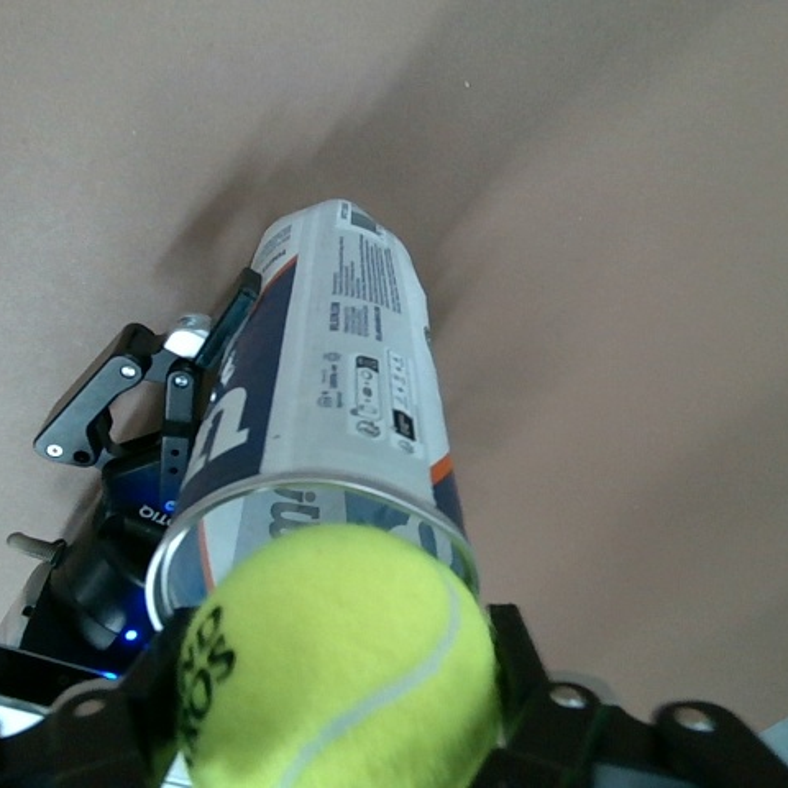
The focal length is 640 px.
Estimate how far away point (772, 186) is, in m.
0.32
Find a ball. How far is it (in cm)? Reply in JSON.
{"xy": [339, 665], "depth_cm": 10.3}
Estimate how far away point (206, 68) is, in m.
0.26
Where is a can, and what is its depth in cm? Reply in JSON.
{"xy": [324, 430], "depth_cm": 14.4}
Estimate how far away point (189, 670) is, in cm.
11.5
